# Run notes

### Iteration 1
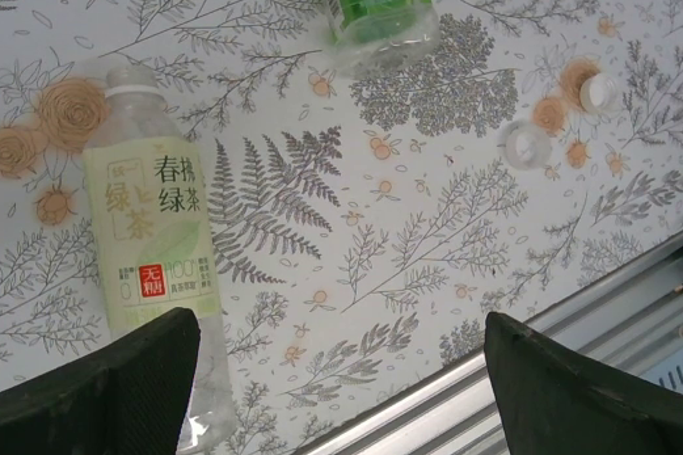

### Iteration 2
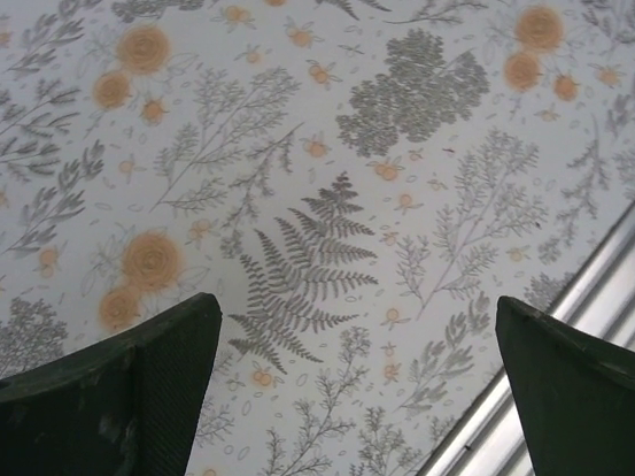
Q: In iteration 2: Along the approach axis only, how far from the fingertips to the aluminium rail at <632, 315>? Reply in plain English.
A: Approx. 10.5 centimeters.
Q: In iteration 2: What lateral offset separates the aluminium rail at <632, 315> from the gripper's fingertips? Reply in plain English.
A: That's 21.6 centimeters right.
